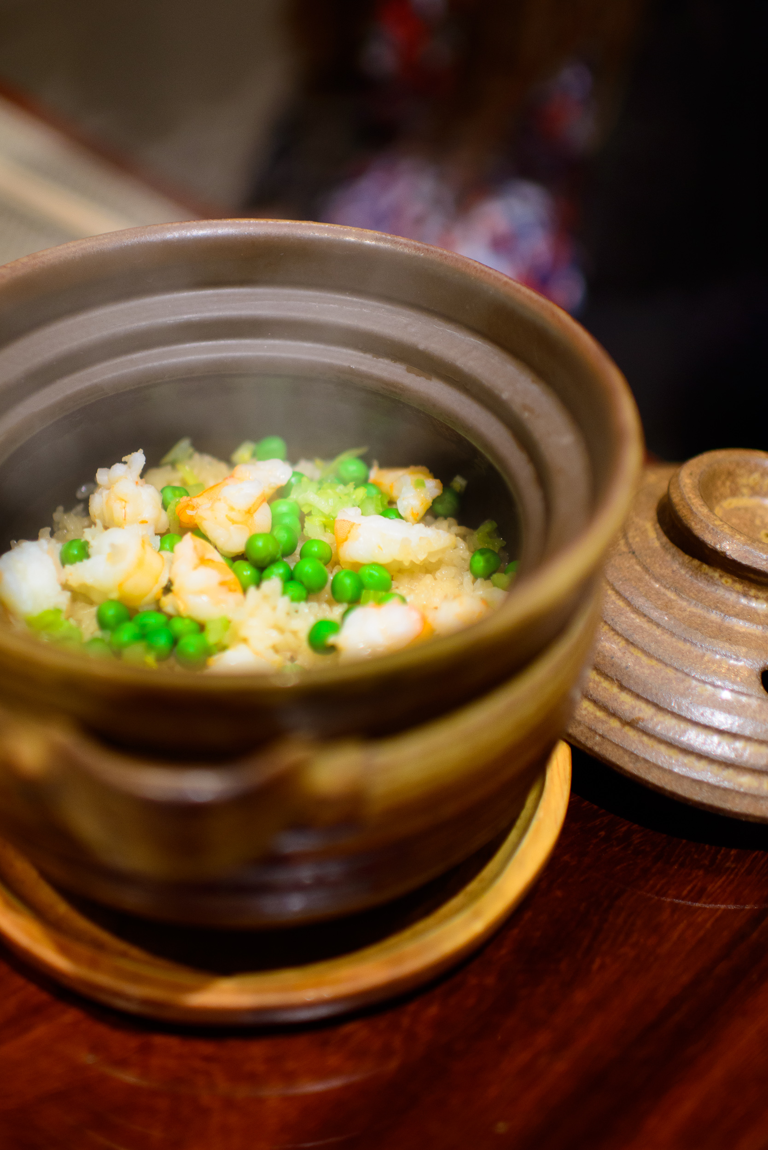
the shrimp at [387, 539] actual length: 4 cm.
the shrimp at [387, 539] distance from lens: 32 cm.
